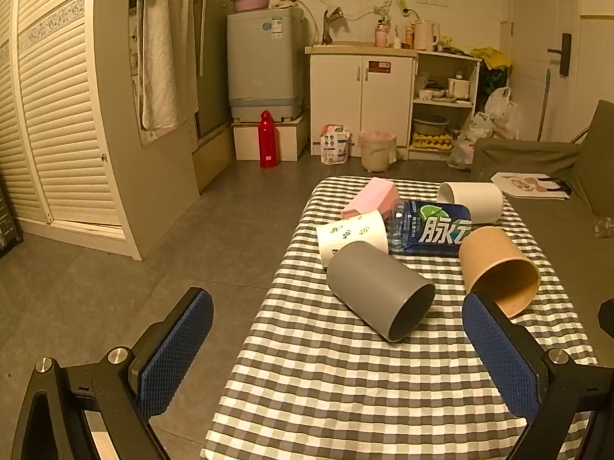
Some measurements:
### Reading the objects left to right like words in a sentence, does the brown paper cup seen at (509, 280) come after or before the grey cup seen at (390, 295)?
after

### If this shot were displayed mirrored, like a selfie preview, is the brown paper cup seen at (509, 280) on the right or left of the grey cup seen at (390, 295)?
left

